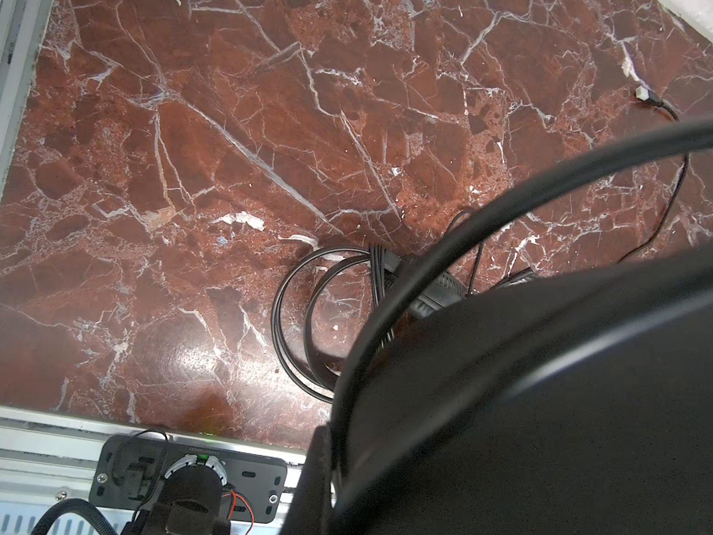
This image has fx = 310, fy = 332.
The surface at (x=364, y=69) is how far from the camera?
Around 14.4 in
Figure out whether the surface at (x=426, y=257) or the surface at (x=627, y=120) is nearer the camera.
The surface at (x=426, y=257)
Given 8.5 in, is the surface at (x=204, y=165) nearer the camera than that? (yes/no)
No
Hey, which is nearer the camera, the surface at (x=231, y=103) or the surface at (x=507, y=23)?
The surface at (x=231, y=103)
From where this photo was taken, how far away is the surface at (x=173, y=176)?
Around 12.6 in
